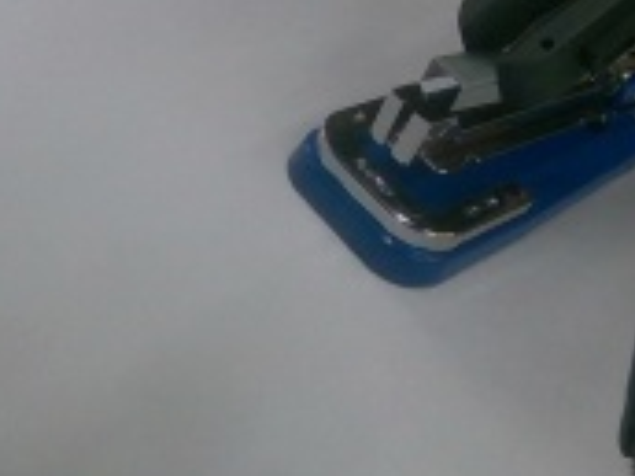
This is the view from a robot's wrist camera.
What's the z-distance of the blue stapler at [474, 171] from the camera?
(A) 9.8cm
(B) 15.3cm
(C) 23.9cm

(C) 23.9cm

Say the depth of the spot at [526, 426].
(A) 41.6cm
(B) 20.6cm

(B) 20.6cm

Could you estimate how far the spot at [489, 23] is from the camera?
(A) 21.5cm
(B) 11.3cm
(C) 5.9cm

(A) 21.5cm

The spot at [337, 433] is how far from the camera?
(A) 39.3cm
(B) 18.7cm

(B) 18.7cm

